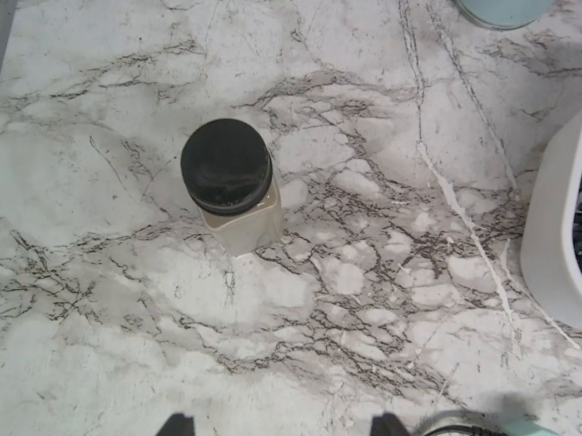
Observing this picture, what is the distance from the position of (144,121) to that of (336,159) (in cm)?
15.3

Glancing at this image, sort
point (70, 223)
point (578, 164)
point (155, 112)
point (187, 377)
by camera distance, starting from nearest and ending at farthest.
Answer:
point (578, 164) < point (187, 377) < point (70, 223) < point (155, 112)

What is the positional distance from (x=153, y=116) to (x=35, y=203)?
108 millimetres

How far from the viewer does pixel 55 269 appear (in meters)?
0.26

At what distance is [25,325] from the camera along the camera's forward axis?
0.25 m

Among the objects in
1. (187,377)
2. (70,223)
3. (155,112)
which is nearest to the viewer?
(187,377)

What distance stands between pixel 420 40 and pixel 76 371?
34.8 cm

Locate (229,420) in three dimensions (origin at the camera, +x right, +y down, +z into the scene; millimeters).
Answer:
(-41, 124, 242)

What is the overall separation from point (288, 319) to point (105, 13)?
28.5cm

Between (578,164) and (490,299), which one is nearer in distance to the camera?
(578,164)

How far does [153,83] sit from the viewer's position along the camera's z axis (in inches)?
11.74

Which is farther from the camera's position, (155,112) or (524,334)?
(155,112)

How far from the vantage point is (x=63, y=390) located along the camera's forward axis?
245mm

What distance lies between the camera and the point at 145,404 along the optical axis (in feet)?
0.80

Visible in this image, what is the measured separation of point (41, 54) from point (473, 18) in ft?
1.16

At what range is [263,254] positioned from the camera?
26.8 centimetres

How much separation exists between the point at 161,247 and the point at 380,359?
0.17 m

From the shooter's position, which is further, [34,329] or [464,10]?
[464,10]

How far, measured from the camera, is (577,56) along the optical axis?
306 millimetres

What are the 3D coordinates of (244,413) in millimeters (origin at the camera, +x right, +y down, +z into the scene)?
(-31, 120, 243)

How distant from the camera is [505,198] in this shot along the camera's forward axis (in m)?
0.28

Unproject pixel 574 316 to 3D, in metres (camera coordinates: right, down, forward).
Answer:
(0.161, 0.053, 0.219)

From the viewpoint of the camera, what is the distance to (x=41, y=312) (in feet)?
0.84
